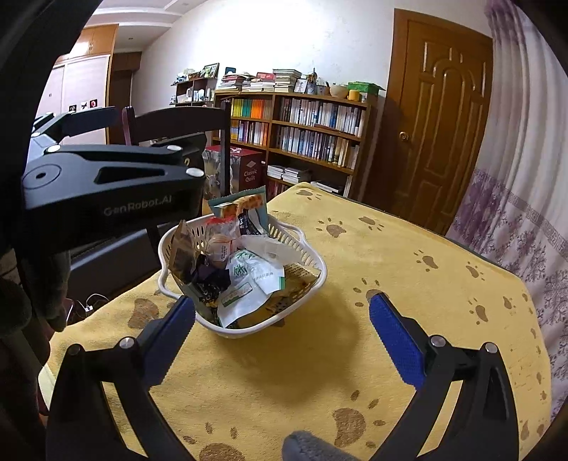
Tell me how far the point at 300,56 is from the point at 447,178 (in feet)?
5.433

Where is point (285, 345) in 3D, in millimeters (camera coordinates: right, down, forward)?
(4, 128, 228)

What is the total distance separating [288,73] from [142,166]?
187.5cm

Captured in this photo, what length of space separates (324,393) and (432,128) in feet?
5.783

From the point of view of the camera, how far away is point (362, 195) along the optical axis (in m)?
1.761

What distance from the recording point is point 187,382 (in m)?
0.167

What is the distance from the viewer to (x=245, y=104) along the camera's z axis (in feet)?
6.203

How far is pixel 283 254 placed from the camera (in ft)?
0.680

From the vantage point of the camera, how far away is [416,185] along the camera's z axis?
145.6cm

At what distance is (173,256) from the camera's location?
197mm

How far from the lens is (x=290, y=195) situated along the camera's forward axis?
524 millimetres

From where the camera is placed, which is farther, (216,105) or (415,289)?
(216,105)

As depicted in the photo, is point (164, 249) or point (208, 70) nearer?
point (164, 249)

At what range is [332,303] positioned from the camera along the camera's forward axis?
0.290 m

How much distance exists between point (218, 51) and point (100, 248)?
2.610 meters

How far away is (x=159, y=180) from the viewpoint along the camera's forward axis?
68 millimetres

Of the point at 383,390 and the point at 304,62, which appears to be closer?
the point at 383,390

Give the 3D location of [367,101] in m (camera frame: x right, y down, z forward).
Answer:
(0.594, -0.927, 1.245)

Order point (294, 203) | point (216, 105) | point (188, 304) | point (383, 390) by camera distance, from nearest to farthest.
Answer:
point (188, 304)
point (383, 390)
point (294, 203)
point (216, 105)

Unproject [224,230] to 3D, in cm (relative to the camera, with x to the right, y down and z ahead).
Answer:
(-6.5, -0.4, 24.2)

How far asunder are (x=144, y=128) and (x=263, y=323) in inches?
25.26

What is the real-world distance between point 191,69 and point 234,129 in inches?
57.09

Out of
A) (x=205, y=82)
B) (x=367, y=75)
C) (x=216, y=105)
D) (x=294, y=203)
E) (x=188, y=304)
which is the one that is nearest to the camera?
(x=188, y=304)
